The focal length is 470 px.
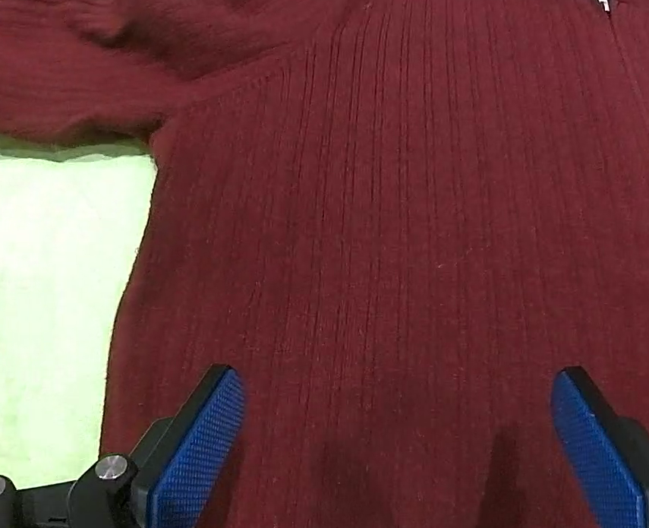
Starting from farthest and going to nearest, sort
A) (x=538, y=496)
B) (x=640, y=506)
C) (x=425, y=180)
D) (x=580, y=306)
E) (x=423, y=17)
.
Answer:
1. (x=423, y=17)
2. (x=425, y=180)
3. (x=580, y=306)
4. (x=538, y=496)
5. (x=640, y=506)

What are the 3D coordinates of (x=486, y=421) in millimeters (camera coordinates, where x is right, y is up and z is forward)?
(53, -53, 143)

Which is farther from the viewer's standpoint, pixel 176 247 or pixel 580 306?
pixel 176 247

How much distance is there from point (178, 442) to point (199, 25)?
0.23m

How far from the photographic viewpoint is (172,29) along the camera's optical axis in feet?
0.76

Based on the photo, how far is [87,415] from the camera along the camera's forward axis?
173mm

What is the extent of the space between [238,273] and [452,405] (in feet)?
0.30

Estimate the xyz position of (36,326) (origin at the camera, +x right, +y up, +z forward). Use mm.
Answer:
(-141, -31, 195)

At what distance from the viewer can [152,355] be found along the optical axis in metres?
0.17

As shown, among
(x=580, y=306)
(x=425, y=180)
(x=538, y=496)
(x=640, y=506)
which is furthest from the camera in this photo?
(x=425, y=180)

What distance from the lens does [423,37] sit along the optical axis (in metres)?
0.21

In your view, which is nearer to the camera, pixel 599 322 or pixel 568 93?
pixel 599 322

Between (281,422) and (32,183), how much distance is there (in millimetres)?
200

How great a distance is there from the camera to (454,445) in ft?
0.46

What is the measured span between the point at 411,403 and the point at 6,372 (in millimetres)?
191

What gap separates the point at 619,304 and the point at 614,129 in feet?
0.29

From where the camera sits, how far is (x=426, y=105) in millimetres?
197

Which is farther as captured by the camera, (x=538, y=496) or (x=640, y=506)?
(x=538, y=496)

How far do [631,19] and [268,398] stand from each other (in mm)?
285

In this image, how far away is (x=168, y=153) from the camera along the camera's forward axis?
0.20 m

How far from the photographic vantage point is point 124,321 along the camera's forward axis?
0.17 m

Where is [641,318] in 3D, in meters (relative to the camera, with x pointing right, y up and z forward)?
(0.118, -0.022, 0.146)

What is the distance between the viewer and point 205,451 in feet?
0.31
